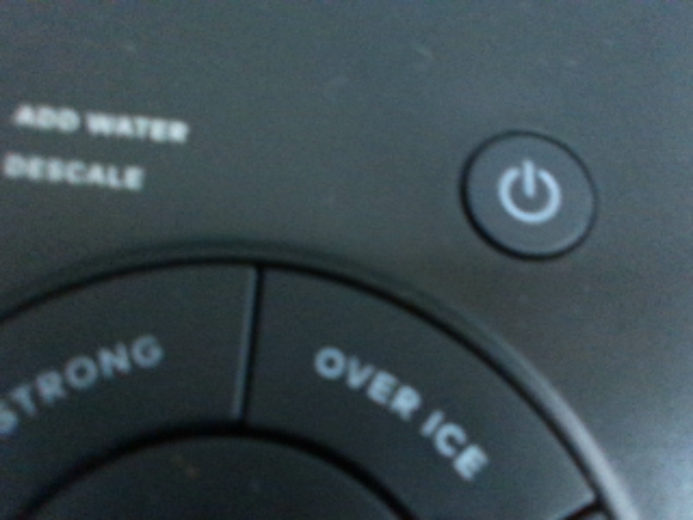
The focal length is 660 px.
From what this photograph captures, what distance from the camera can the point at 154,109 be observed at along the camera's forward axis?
60 mm

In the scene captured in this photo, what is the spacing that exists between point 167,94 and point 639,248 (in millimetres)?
45

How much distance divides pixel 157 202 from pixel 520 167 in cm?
3.3

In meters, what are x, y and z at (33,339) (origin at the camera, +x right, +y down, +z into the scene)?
(-0.025, 0.006, 0.052)

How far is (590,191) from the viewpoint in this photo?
0.06m

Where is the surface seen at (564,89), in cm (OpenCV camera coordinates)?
(2.0, -1.6, 6.4)

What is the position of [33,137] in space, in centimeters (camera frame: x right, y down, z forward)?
(-2.8, -1.1, 5.8)

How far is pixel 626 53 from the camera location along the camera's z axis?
0.07 meters

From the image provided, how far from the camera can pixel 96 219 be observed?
0.06m

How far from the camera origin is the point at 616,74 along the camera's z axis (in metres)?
0.07

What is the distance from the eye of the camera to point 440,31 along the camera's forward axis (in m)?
0.07

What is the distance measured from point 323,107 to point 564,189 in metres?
0.02

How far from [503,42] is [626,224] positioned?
0.83 inches

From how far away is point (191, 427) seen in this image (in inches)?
2.06

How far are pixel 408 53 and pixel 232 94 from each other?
17mm

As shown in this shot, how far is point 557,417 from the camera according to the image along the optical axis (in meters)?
0.06

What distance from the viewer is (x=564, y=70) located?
0.213ft
